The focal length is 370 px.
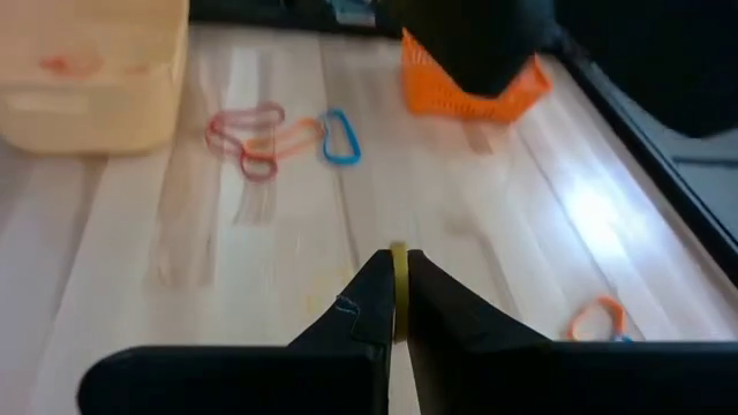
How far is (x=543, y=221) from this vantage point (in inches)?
13.50

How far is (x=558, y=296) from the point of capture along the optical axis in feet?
0.972

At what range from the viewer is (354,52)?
455 mm

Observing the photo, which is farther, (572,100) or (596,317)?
(572,100)

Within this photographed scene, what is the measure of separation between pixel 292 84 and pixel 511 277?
0.283 metres

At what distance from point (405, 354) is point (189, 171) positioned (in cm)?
21.8

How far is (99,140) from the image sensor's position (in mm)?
277

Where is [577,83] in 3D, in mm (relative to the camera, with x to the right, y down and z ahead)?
(288, -168, 510)

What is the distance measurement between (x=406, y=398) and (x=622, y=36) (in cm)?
22.4

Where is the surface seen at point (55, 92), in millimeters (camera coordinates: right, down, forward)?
(-196, -71, 234)

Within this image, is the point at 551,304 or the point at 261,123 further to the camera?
the point at 261,123

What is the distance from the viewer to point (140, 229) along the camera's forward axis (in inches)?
10.36

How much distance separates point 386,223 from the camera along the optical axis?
0.308m

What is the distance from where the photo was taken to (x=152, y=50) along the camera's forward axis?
1.237 ft

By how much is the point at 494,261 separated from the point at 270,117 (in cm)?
24.0

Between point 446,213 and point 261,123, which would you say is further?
point 261,123

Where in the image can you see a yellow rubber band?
[399,287]

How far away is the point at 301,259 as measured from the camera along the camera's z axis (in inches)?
10.77
